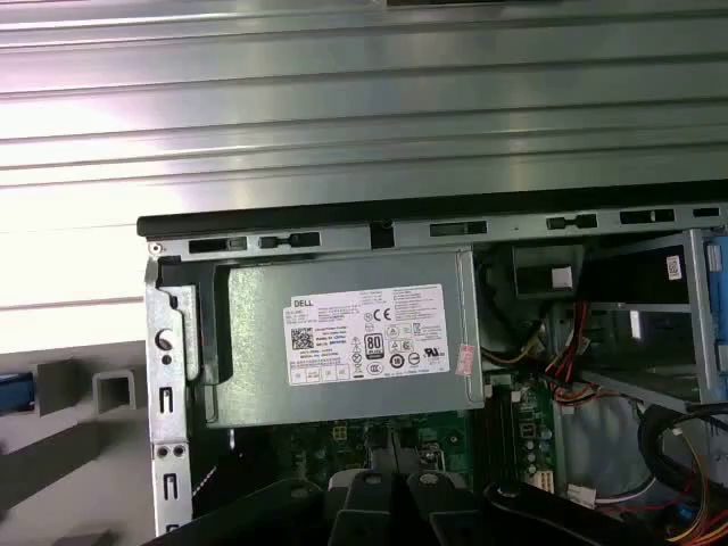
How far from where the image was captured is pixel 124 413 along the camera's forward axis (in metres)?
0.361

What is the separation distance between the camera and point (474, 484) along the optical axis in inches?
13.81

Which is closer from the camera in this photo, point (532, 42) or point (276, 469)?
point (276, 469)

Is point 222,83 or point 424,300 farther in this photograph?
point 222,83

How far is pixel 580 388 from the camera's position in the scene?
350 millimetres

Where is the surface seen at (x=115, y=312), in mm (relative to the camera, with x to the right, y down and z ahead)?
(-206, 28, 370)

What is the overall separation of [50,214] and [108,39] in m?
0.158

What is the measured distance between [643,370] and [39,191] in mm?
492

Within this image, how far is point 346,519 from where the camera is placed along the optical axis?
9.4 cm

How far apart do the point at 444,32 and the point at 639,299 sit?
0.900 ft

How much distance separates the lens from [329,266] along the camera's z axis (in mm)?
216

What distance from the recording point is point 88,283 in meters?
0.371

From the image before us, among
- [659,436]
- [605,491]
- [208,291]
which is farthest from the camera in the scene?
[605,491]

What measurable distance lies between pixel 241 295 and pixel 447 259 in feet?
0.329

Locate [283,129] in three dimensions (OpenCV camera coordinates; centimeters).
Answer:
(-6.8, -12.7, 38.1)

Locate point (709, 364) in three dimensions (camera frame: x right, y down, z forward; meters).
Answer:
(0.165, 0.041, 0.212)

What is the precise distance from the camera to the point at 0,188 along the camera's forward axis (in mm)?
374

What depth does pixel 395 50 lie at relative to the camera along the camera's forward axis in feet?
1.267

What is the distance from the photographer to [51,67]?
14.94 inches

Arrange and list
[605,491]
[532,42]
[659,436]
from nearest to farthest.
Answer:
[659,436], [605,491], [532,42]

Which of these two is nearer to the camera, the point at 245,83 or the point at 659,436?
the point at 659,436

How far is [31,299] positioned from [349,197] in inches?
10.96

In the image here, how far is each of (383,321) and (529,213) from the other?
0.085 m
